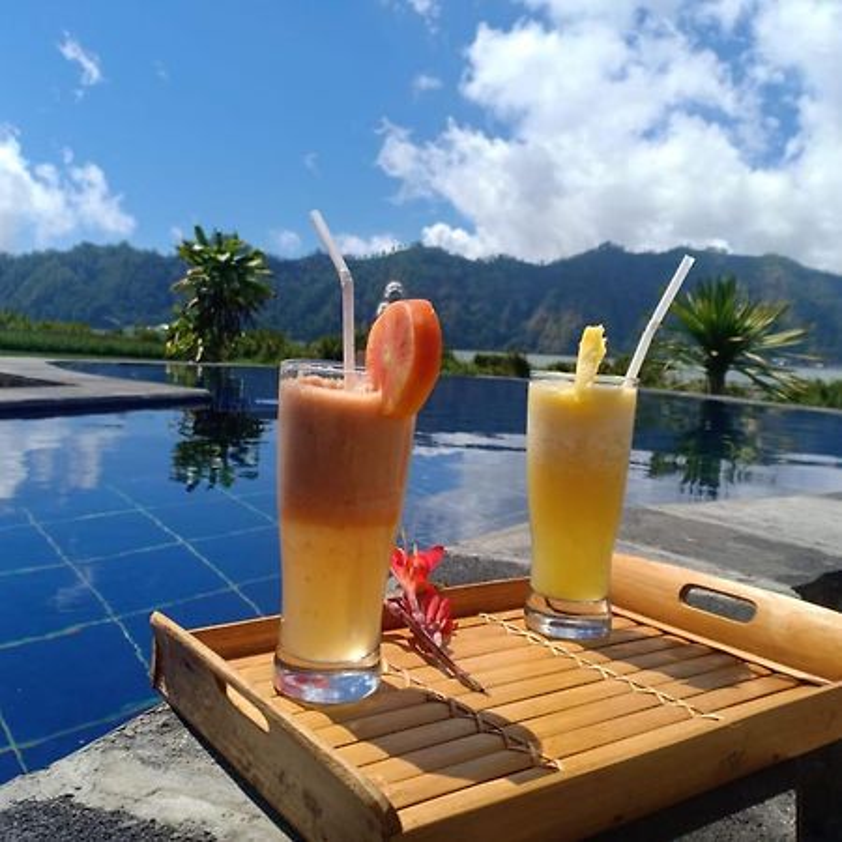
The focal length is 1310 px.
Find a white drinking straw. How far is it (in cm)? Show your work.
Pixel: (345, 292)
Edge pixels: (317, 210), (348, 382)
Size in the image = √((348 − 317)² + (382 − 210)²) = 175 px
Real size ≈ 8.1 cm
Depth = focal length × real size ÷ size in the image = 1310 × 8.1 ÷ 175 = 60.6 cm
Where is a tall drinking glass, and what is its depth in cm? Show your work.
Pixel: (335, 528)
Edge pixels: (328, 700), (339, 363)
Size in the image = √((339 − 328)² + (700 − 363)²) = 337 px
Real size ≈ 15.7 cm
Depth = focal length × real size ÷ size in the image = 1310 × 15.7 ÷ 337 = 61.0 cm
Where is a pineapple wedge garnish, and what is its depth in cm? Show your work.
Pixel: (590, 354)
Edge pixels: (582, 388), (597, 324)
Size in the image = √((597 − 582)² + (388 − 324)²) = 66 px
Real size ≈ 3.5 cm
Depth = focal length × real size ÷ size in the image = 1310 × 3.5 ÷ 66 = 69.5 cm
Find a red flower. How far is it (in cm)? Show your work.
Pixel: (425, 609)
Edge pixels: (399, 547), (470, 689)
Size in the image = √((470 − 399)² + (689 − 547)²) = 159 px
Real size ≈ 8.2 cm
Depth = focal length × real size ÷ size in the image = 1310 × 8.2 ÷ 159 = 67.6 cm
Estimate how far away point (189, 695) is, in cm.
60.7
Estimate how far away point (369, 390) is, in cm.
60.5
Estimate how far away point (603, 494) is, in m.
0.715
